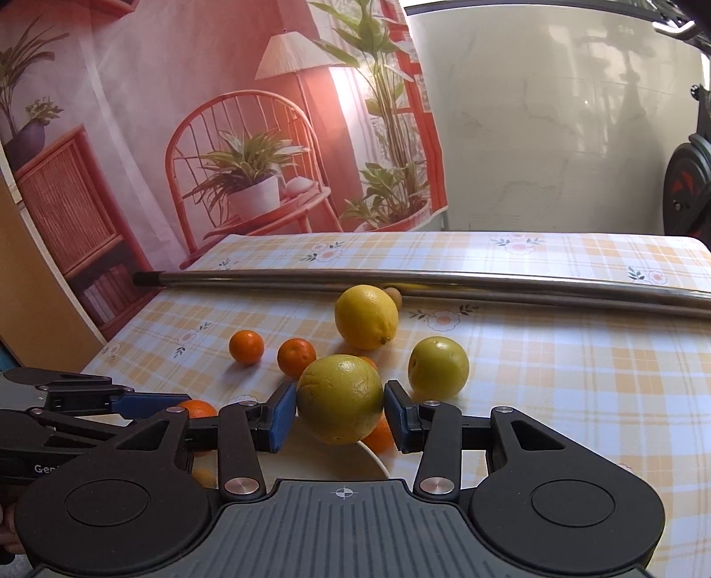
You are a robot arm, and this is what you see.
[INFO] viewer distance to the yellow-green citrus at [340, 398] (centimeters): 12.4
[INFO] viewer distance to pixel [380, 208] (centimeters): 102.8
[INFO] viewer distance to pixel [498, 176] (centimeters): 114.0
[INFO] viewer distance to pixel [378, 534] (centimeters): 4.6
[INFO] viewer distance to pixel [175, 447] (centimeters): 6.7
[INFO] viewer distance to pixel [332, 419] (centimeters): 12.4
[INFO] measured distance pixel [378, 534] to the yellow-green citrus at [340, 398] (centimeters): 7.9
[INFO] farthest of pixel [158, 302] and pixel [467, 404]: pixel [158, 302]
